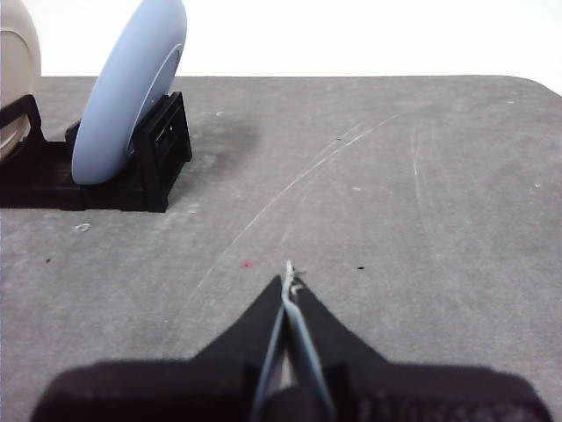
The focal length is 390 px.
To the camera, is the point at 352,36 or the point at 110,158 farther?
the point at 352,36

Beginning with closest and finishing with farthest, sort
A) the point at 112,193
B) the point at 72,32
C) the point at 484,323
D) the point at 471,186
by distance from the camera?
1. the point at 484,323
2. the point at 112,193
3. the point at 471,186
4. the point at 72,32

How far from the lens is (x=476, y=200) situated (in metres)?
0.390

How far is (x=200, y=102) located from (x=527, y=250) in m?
0.487

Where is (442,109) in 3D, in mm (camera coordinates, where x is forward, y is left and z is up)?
(593, -230, 150)

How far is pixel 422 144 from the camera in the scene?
494 millimetres

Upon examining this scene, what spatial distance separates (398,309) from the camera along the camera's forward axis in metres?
0.276

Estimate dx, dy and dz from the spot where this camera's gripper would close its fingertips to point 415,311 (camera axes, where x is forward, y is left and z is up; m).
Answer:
(0.140, -0.088, -0.044)

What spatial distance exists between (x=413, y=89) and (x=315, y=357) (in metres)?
0.673

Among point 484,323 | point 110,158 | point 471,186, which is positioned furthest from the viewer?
point 471,186

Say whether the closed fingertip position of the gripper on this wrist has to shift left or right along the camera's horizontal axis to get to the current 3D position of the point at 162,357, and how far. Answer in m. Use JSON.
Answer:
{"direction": "left", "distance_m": 0.077}

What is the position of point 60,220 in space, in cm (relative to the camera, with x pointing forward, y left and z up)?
(36.4, 20.8, -1.0)

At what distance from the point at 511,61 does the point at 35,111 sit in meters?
0.746

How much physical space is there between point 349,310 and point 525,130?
1.345ft

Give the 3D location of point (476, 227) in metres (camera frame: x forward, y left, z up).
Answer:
(0.352, -0.167, -0.016)

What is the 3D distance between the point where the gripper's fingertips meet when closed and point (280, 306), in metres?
0.028

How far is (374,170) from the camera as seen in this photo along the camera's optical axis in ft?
1.439

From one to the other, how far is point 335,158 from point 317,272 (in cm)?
19.3

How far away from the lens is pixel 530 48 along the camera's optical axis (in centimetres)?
69.7

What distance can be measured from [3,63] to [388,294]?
39.5 centimetres

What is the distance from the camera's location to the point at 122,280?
29.9 cm

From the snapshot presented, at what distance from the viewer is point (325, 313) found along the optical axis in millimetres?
101

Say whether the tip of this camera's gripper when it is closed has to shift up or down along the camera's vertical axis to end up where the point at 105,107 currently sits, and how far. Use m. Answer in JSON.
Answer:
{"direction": "up", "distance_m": 0.098}

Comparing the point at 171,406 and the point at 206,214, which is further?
the point at 206,214

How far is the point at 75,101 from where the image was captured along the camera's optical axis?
0.626 metres

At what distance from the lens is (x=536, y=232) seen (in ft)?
1.136

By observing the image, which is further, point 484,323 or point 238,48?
point 238,48
